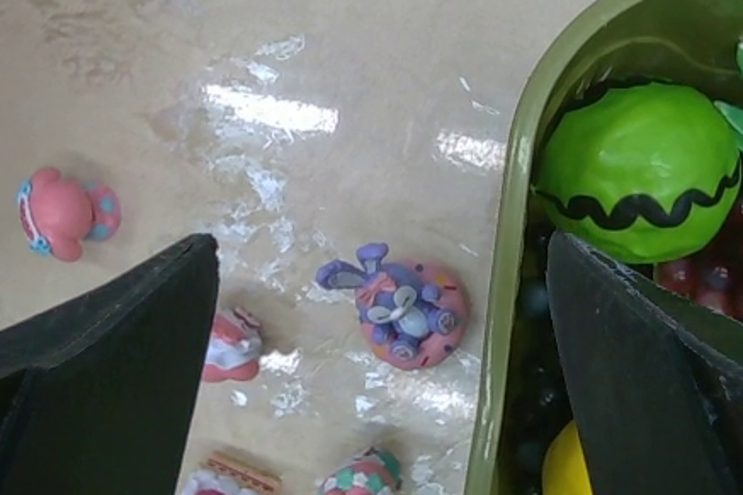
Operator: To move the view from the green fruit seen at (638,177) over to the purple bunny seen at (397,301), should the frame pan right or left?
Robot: Left
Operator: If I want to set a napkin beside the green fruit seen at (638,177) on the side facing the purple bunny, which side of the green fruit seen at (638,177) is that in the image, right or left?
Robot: Left
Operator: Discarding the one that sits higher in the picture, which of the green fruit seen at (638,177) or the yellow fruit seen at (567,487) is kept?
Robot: The yellow fruit
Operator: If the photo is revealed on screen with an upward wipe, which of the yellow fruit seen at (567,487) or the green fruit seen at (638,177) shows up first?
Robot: The yellow fruit
